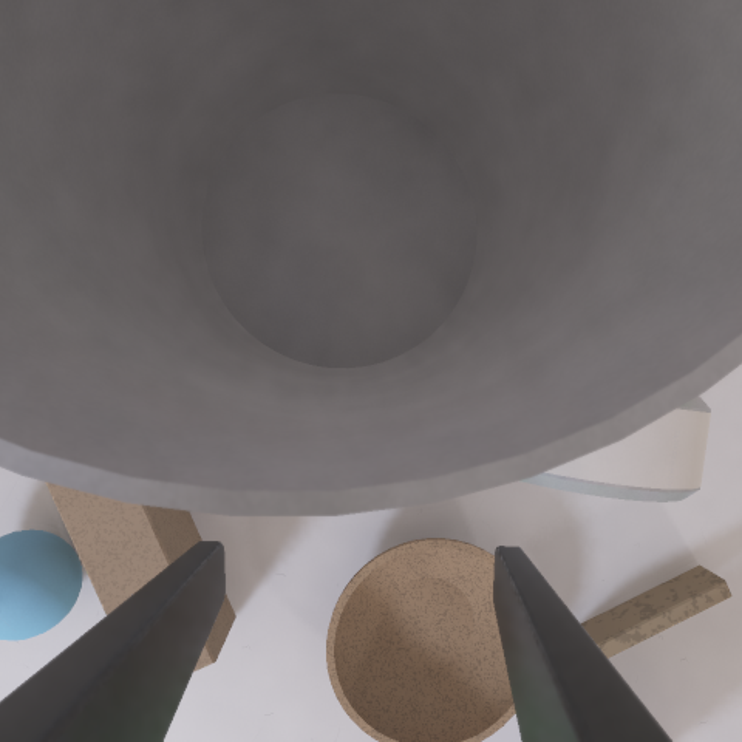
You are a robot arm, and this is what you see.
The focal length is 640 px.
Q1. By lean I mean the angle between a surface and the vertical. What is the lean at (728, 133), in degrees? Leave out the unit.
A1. 1

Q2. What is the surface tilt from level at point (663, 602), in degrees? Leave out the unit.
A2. 89

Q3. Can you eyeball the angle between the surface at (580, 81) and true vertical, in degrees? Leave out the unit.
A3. 2

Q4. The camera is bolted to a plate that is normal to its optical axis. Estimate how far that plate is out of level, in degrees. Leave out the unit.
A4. 2

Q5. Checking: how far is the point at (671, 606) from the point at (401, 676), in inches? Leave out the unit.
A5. 4.6

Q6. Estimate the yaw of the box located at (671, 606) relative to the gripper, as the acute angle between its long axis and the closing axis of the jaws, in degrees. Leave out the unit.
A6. 25

